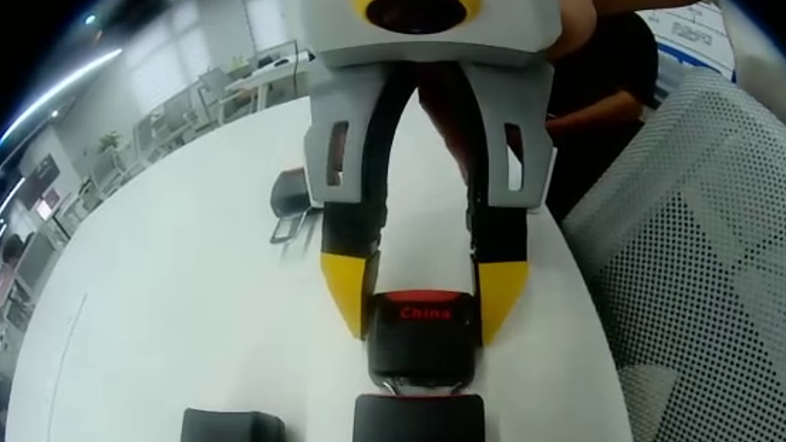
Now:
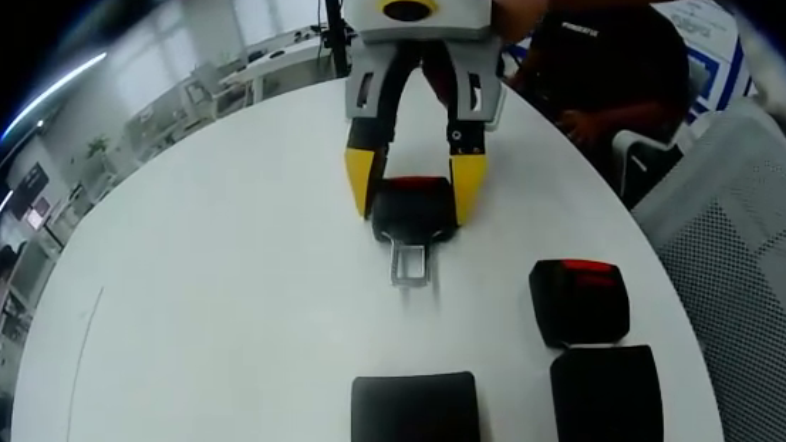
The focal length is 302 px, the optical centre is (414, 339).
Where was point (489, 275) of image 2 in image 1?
hidden
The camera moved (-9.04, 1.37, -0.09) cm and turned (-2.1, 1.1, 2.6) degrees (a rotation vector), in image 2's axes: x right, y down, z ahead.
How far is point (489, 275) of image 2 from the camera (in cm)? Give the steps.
Same point in image 1: hidden, so can't triangulate
Depth ≈ 17.2 cm
